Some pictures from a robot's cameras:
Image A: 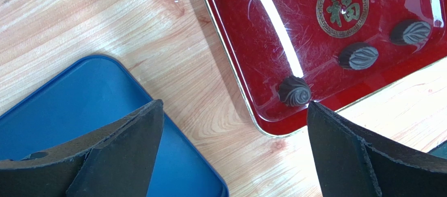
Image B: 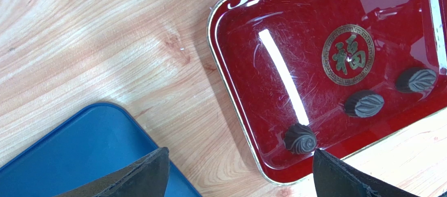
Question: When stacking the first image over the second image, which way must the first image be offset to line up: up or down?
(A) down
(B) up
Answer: A

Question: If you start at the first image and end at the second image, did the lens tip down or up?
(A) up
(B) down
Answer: A

